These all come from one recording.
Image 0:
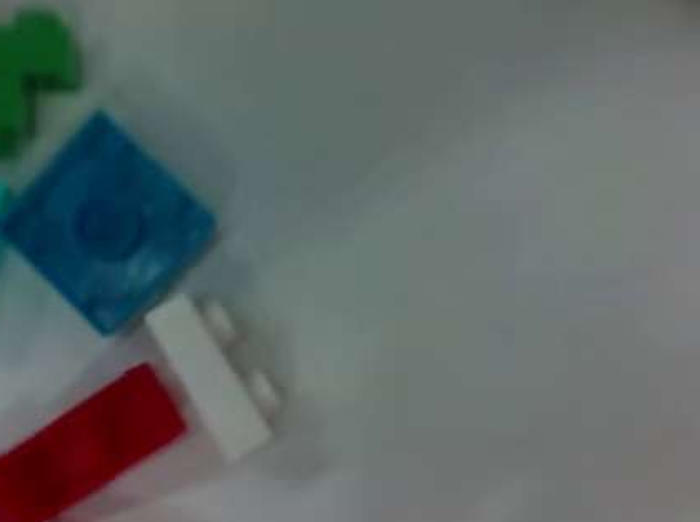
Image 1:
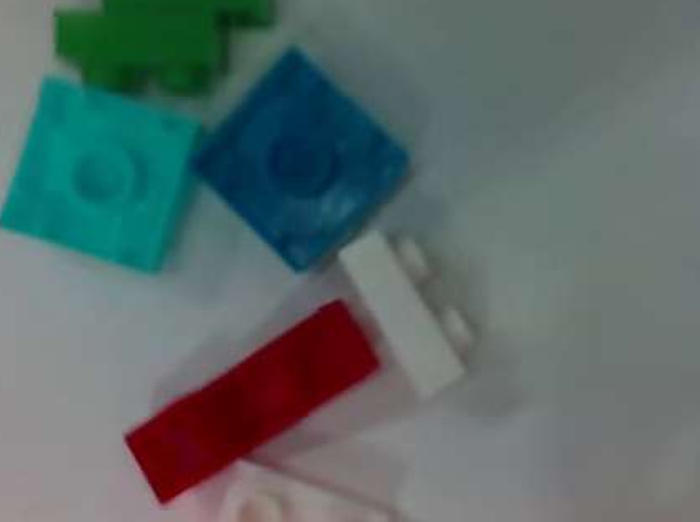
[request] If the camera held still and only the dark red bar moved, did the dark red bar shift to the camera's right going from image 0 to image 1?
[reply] yes
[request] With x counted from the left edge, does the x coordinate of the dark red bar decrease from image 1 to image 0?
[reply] yes
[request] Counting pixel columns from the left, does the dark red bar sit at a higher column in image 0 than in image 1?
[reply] no
